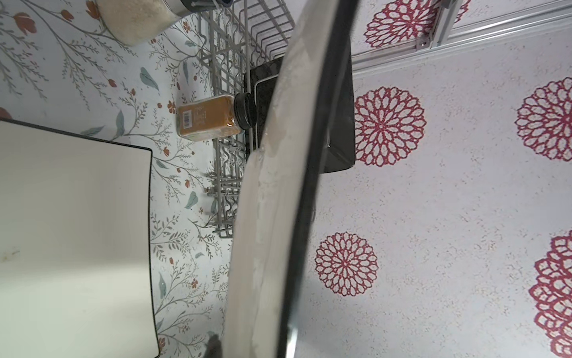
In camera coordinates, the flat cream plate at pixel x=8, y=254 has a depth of 6.3 in.
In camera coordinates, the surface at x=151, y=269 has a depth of 11.6 in.
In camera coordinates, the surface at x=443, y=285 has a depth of 29.0 in.
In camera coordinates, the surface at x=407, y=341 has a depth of 29.2 in.
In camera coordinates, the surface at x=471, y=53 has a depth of 30.7 in.
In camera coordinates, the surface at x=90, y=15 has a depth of 9.9 in.
